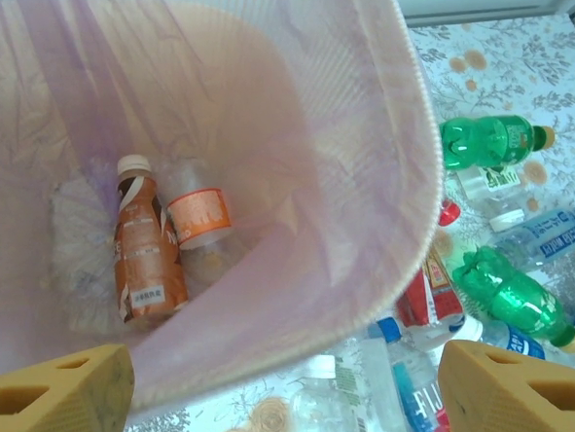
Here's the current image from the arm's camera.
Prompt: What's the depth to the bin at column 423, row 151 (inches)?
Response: 5.9 in

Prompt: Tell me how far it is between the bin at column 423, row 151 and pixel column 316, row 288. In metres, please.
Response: 0.068 m

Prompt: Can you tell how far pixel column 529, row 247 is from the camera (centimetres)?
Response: 45.3 cm

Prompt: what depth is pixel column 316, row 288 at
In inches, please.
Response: 6.1 in

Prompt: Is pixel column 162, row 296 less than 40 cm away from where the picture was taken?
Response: yes

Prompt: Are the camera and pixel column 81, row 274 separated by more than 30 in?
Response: no

